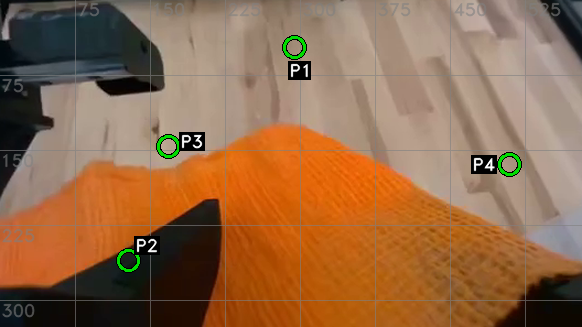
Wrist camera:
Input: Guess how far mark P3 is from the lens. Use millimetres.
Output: 368 millimeters.
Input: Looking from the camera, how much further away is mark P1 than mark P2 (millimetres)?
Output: 375 millimeters.
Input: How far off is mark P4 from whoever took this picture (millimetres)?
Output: 387 millimeters.
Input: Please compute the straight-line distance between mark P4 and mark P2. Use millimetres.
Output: 419 millimeters.
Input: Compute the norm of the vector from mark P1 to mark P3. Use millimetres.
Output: 198 millimeters.
